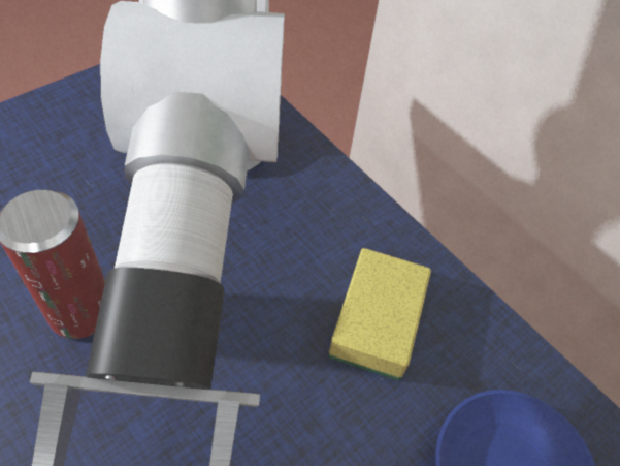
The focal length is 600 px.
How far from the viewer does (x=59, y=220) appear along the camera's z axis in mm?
402

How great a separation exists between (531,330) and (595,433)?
0.318 feet

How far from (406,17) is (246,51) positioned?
67.0 centimetres

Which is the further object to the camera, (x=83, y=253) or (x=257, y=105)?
(x=83, y=253)

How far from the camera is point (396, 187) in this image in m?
1.188

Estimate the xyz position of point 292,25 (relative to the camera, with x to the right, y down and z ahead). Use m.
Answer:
(-0.064, -0.758, 2.208)

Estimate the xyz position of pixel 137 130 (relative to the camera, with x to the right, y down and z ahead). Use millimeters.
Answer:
(-99, -59, 347)

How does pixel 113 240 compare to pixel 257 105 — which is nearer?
pixel 257 105

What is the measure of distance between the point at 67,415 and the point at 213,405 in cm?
17.9

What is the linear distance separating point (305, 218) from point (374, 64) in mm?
561

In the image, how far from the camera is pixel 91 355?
308mm

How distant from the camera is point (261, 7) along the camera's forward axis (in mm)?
488

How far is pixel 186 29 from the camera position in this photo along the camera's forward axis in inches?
13.60

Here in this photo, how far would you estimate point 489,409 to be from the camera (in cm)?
47.4

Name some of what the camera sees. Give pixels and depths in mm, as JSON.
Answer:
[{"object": "sponge", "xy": [381, 314], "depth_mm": 494}, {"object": "can", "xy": [54, 259], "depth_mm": 404}]

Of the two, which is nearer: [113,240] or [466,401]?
[466,401]

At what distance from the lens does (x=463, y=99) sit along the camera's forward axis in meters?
0.932

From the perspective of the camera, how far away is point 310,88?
6.605 feet
